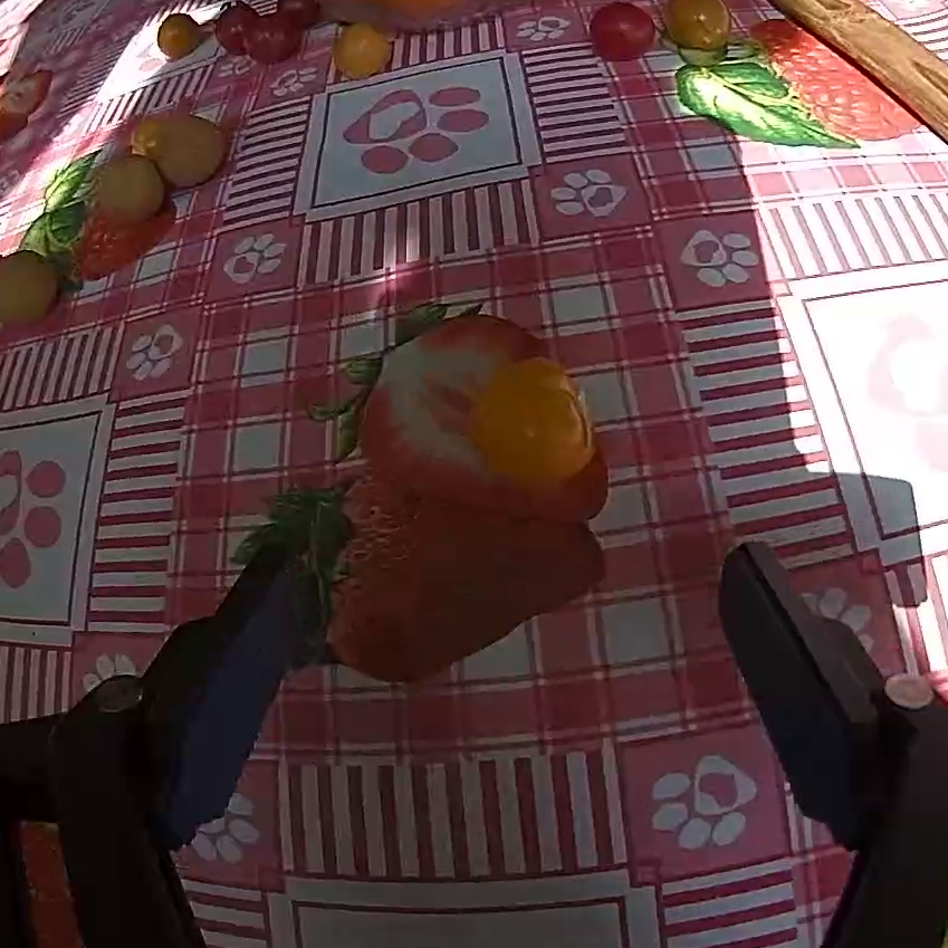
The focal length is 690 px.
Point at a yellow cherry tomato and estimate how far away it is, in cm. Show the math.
Pixel: (530, 423)
Edge pixels: (497, 371), (565, 479)
Span in the image = sqrt((565 - 497)**2 + (479 - 371)**2) = 128 px
Real span ~ 2.4 cm
Distance from the camera = focal length * real span / span in the image = 690 * 2.4 / 128 = 12.9 cm
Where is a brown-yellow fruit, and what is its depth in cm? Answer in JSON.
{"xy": [22, 283], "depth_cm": 17.7}
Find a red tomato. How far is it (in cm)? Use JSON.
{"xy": [624, 30], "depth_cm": 20.0}
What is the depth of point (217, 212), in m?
0.202
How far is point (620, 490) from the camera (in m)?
0.138
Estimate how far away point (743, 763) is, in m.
0.106
